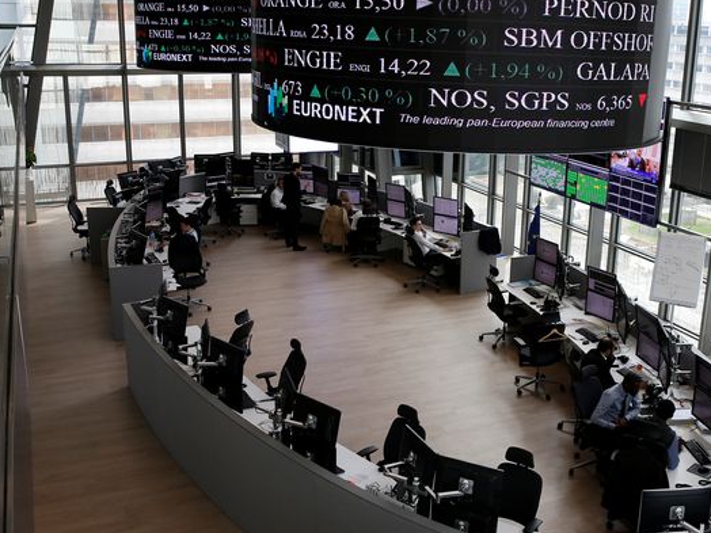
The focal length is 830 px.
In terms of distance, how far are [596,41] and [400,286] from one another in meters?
10.5

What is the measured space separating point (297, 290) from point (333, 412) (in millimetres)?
6771

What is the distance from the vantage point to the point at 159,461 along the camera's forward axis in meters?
8.02

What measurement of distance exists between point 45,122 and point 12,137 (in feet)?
42.0

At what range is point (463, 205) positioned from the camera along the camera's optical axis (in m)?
13.2

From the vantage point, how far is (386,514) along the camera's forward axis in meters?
5.53

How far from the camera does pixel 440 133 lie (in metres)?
2.65

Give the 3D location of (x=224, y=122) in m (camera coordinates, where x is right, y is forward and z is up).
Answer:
(-3.07, 19.93, 3.40)

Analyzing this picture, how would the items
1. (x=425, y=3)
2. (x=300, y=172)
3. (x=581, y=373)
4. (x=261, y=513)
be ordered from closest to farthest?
(x=425, y=3), (x=261, y=513), (x=581, y=373), (x=300, y=172)

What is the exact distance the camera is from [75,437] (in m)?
8.49

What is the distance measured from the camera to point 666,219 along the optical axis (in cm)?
1103

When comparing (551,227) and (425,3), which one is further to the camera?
(551,227)

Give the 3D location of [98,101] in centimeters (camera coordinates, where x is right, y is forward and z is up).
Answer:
(-567, 1892, 367)

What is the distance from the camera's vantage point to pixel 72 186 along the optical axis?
753 inches

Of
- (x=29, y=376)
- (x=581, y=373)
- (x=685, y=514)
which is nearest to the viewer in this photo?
(x=685, y=514)

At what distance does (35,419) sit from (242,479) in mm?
3074

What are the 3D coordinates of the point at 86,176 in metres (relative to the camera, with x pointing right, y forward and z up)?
(-6.01, 19.22, 2.02)

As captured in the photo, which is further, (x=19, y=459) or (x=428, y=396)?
(x=428, y=396)

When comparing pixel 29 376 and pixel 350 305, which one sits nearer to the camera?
pixel 29 376

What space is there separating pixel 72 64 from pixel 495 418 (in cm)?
1372

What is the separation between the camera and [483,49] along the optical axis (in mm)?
2540

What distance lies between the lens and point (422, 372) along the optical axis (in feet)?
32.5

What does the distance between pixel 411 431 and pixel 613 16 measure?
3.75 m
